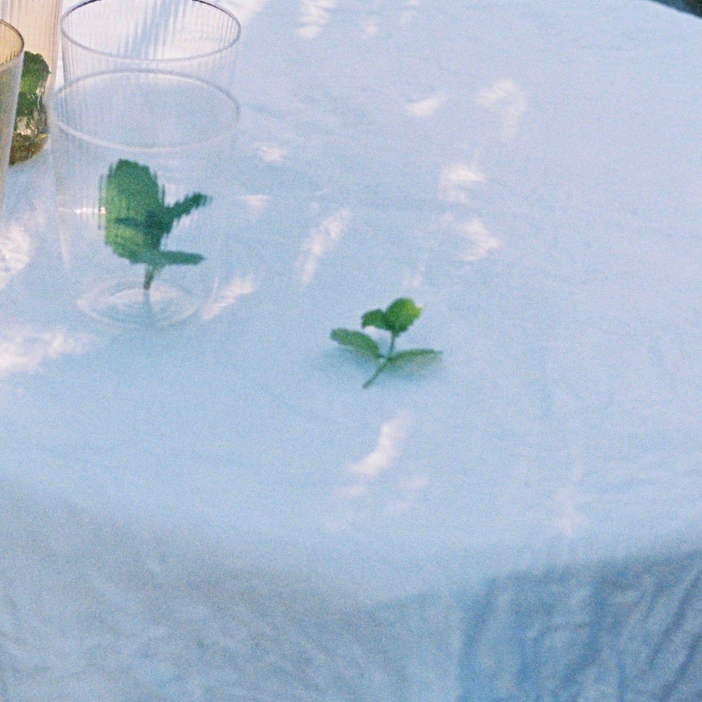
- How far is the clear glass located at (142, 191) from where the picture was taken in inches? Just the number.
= 41.6
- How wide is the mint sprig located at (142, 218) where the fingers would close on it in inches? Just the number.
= 1.8
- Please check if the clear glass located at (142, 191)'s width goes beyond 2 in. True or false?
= True
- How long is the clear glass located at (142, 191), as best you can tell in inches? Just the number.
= 4.0
